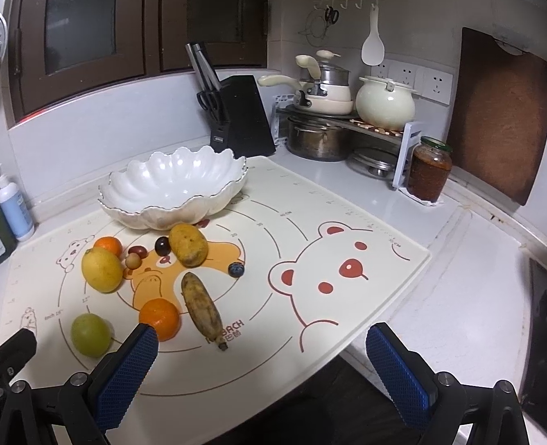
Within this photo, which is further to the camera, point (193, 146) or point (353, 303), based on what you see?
point (193, 146)

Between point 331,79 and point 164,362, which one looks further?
point 331,79

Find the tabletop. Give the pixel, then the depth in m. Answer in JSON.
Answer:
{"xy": [475, 280], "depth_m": 0.323}

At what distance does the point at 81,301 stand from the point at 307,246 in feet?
1.111

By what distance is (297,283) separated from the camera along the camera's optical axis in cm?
31.1

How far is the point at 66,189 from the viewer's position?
0.453 meters

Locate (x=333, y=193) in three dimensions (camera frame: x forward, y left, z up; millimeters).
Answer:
(522, -127, 62)

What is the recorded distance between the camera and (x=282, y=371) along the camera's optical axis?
0.695ft

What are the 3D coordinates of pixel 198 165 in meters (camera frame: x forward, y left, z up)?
(0.537, 0.165, 0.130)

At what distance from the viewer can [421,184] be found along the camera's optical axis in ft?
1.695

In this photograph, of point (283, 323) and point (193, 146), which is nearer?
point (283, 323)

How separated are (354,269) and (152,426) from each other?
310mm

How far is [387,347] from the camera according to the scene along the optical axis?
0.082m

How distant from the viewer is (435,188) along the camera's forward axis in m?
0.504

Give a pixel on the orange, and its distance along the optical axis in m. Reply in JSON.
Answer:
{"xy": [160, 317], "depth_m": 0.220}

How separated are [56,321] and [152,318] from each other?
0.171 meters

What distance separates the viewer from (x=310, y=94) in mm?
616

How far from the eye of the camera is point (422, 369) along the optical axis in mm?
65

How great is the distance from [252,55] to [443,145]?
621 mm
